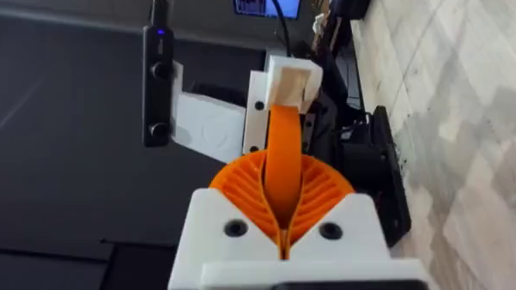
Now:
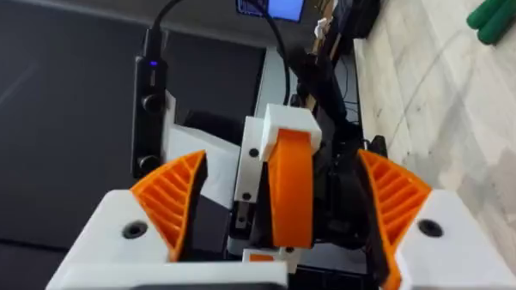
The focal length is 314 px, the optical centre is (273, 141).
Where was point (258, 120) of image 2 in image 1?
[262, 74]
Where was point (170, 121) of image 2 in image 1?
[178, 88]
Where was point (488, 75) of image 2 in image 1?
[479, 22]
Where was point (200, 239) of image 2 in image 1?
hidden
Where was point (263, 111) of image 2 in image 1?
hidden
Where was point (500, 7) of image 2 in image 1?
out of view
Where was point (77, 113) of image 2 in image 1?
[84, 123]
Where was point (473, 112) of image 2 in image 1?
[467, 60]
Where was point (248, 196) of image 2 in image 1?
[255, 149]
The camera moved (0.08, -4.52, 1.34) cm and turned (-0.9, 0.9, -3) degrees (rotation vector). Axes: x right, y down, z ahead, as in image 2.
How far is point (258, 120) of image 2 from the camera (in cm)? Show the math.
In image 1: (262, 74)
Lens distortion: small
With the camera's turn undone = (262, 74) rotated by (0.9, -0.9, 3) degrees = (261, 68)
Shift in y = 68 - 120 = -52 px
Pixels from centre = 68 - 141 = -73 px
Depth = (focal length * move down - pixels from centre * move ahead) / shift = (314 * (-4.52) - (-73) * 1.34) / (-52) = (-1419.28 - (-97.82)) / (-52) = -1321.46 / (-52) = 25.4 cm
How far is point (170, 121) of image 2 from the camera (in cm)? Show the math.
In image 1: (178, 88)
Lens distortion: small
With the camera's turn undone = (178, 88) rotated by (0.9, -0.9, 3) degrees = (175, 78)
Shift in y = 78 - 121 = -43 px
Pixels from centre = 78 - 141 = -63 px
Depth = (focal length * move down - pixels from centre * move ahead) / shift = (314 * (-4.52) - (-63) * 1.34) / (-43) = (-1419.28 - (-84.42)) / (-43) = -1334.86 / (-43) = 31.0 cm
